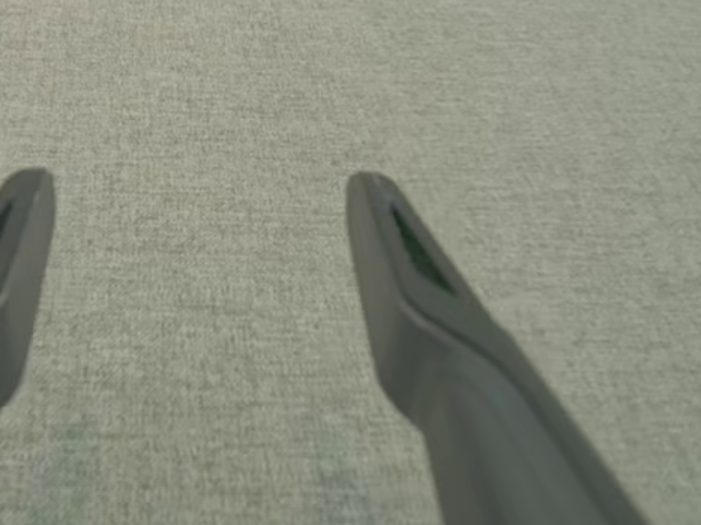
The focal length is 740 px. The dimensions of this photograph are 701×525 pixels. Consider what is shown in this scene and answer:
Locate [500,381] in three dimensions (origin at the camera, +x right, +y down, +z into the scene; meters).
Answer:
(0.014, 0.011, 0.078)

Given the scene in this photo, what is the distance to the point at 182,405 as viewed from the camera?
0.476 ft

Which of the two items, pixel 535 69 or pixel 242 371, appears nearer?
pixel 242 371

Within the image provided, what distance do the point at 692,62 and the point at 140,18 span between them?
0.189 m

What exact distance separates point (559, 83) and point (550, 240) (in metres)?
0.072

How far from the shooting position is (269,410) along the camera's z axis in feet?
0.490

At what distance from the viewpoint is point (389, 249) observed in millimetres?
91

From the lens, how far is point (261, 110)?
205mm

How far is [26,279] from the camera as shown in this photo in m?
0.083

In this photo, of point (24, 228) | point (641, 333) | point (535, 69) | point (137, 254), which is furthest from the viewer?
point (535, 69)

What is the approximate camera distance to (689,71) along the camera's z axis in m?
0.268

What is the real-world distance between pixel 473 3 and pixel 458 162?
0.095 metres

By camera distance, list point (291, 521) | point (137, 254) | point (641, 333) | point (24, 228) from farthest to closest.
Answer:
point (641, 333)
point (137, 254)
point (291, 521)
point (24, 228)

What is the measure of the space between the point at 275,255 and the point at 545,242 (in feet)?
0.225

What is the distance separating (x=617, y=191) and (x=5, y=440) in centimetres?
16.7

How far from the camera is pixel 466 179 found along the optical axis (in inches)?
8.08

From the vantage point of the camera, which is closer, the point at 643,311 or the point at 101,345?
the point at 101,345

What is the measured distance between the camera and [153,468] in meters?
0.136

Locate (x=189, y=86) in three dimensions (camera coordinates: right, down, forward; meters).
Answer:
(-0.046, -0.051, 0.206)

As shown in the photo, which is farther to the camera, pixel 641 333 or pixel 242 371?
pixel 641 333

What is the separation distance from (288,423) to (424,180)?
3.19 inches

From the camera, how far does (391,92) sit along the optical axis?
224 millimetres

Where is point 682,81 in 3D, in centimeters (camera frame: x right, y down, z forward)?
(10.7, -6.0, 26.2)
